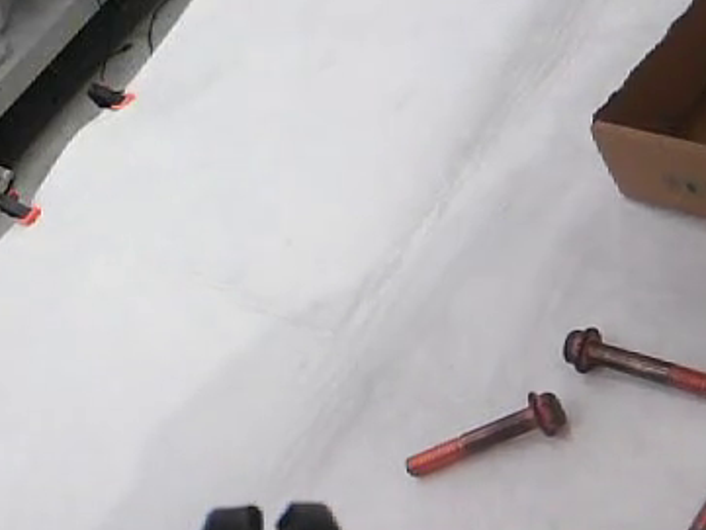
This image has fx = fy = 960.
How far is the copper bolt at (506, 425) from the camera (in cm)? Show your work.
Physical size ≈ 7.2 cm
Edges: (413, 455), (562, 408)
Apparent size = sqrt((562 - 413)^2 + (455 - 408)^2) = 156 px
Distance from the camera = focal length * physical size / apparent size = 960 * 7.2 / 156 = 44.3 cm
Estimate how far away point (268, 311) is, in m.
0.570
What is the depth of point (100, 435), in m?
0.591
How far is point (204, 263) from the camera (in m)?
0.634
